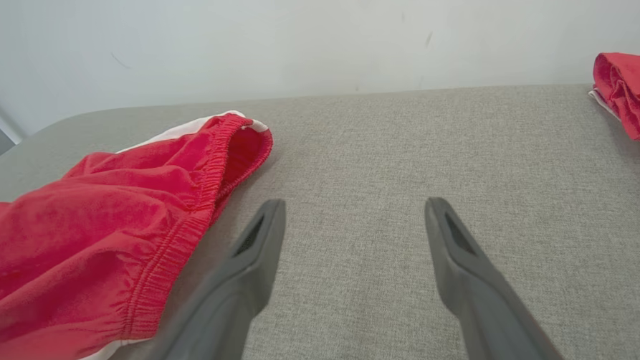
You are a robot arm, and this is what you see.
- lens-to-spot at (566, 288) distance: 16.2 cm.
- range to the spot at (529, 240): 18.6 cm.
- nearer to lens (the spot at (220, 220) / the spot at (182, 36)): The spot at (220, 220).
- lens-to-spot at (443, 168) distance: 24.8 cm.
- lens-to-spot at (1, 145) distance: 91.7 cm.
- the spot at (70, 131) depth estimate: 50.6 cm.
